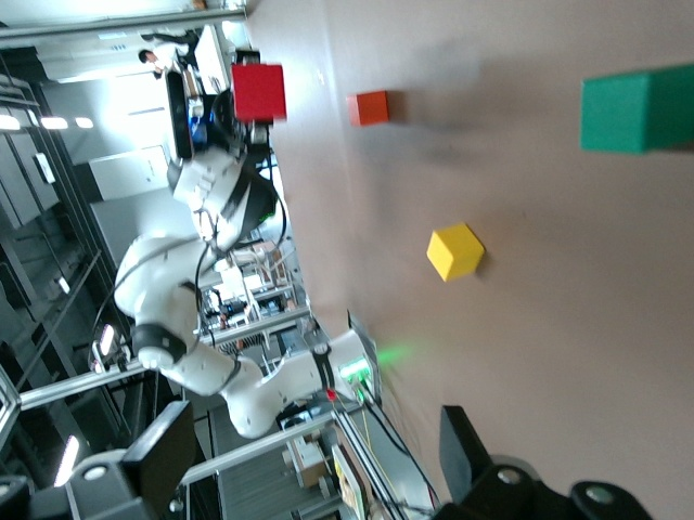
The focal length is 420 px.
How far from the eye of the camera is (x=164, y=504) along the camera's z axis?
126mm

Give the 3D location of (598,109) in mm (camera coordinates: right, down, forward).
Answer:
(170, -104, 285)

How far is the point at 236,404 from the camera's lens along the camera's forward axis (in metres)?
1.017

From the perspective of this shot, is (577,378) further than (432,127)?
No

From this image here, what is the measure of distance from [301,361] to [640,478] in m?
0.838

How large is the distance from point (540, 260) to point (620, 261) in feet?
0.309

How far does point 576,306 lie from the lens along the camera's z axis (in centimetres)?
41.8

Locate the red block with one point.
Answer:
(258, 91)

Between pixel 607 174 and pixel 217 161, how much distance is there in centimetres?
42.5

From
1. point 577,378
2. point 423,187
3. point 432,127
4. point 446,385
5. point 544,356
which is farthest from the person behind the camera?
point 446,385

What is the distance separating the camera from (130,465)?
11.3 cm

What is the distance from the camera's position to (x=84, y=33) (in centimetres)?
124.4

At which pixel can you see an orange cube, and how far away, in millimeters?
[371,107], 663 millimeters

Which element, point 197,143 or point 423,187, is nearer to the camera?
point 197,143

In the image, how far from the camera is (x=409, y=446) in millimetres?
1053

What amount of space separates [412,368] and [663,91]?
2.349 ft

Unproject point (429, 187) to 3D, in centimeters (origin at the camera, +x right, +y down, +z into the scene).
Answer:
(11.8, -10.9, 61.9)

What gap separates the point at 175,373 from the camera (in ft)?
2.916

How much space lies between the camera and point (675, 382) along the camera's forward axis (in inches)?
13.42
